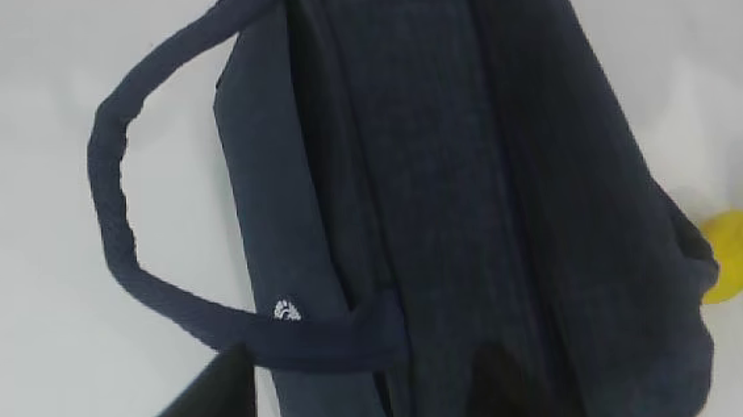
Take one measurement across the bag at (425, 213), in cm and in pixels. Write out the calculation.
Physical span ≈ 15.9 cm
Endpoints: (201, 341), (618, 104)
Span in the image = √((618 - 201)² + (341 - 104)²) = 480 px
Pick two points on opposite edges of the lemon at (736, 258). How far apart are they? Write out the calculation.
Physical span ≈ 5.4 cm
Endpoints: (733, 209), (739, 293)
Span in the image = √((739 - 733)² + (293 - 209)²) = 84 px
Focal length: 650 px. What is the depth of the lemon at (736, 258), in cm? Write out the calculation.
Distance from the camera = focal length × physical span / span in the image = 650 × 5.4 / 84 = 41.8 cm
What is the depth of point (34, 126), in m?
0.348
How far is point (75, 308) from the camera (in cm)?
32.8
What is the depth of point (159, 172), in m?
0.357
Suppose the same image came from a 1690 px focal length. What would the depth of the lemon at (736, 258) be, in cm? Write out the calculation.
Distance from the camera = focal length × physical span / span in the image = 1690 × 5.4 / 84 = 108.6 cm
